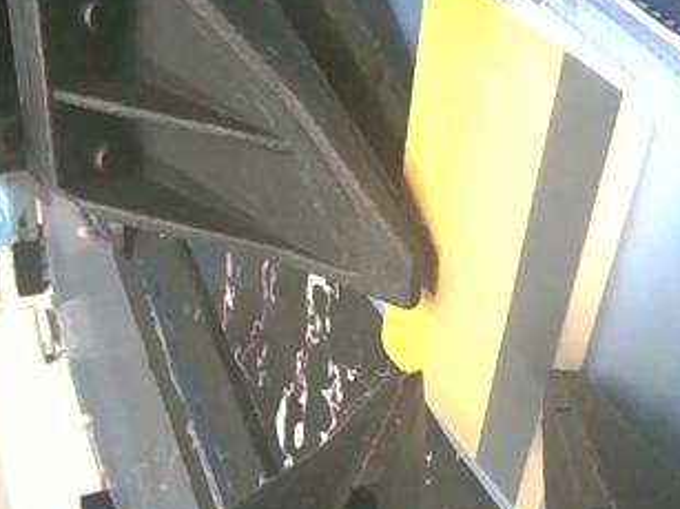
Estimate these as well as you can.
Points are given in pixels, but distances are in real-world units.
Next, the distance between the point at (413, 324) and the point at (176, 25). 0.071 m.
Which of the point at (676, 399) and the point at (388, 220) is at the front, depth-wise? The point at (676, 399).
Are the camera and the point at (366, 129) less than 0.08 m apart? No.
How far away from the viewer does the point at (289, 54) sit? 0.171 m.
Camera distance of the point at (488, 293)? 0.164 m.
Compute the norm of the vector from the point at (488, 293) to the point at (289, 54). 0.054 m.
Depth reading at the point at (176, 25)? 0.182 m.
